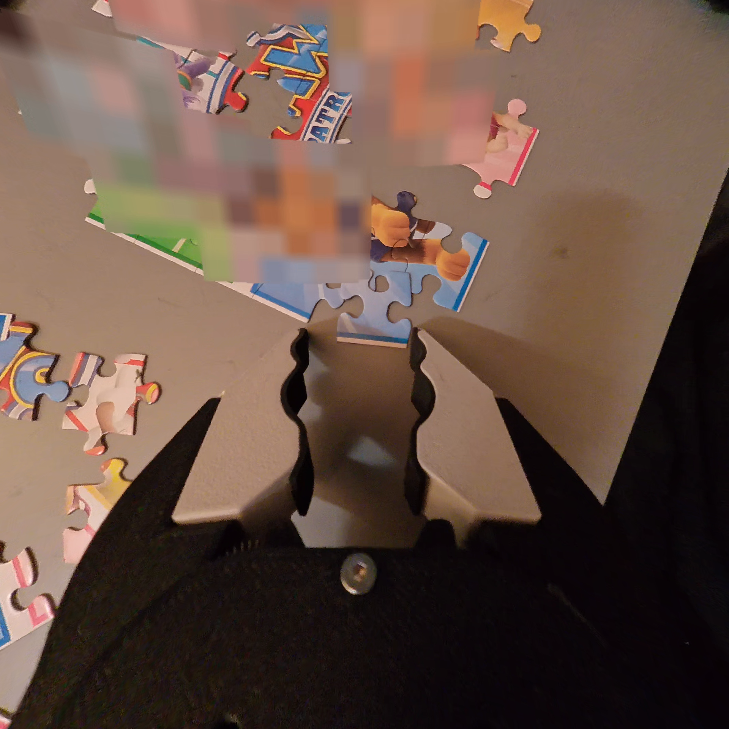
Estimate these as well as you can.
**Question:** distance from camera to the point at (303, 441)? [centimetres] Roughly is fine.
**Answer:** 8

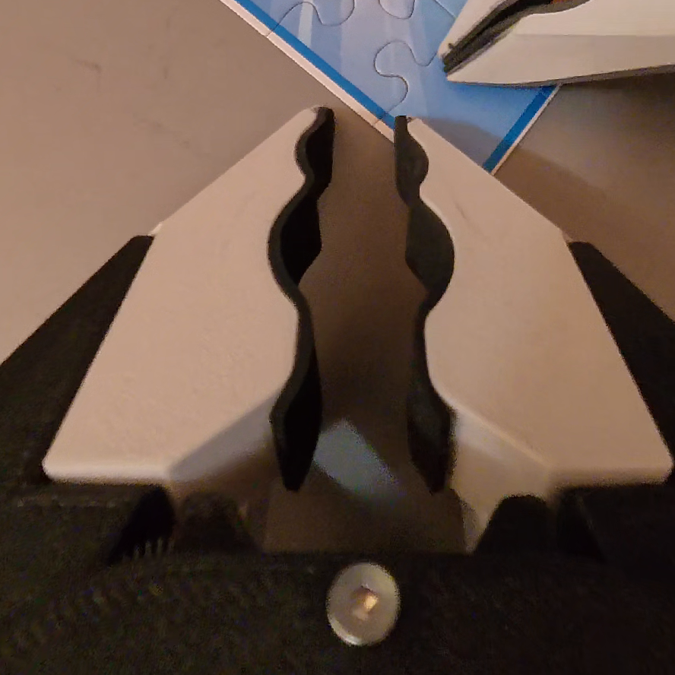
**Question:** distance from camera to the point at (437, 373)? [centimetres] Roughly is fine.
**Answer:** 8

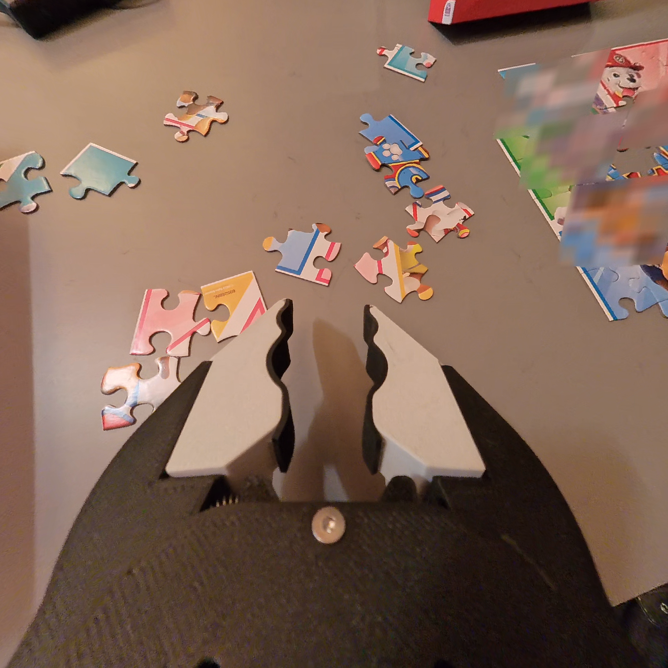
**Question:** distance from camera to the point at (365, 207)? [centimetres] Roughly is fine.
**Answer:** 20

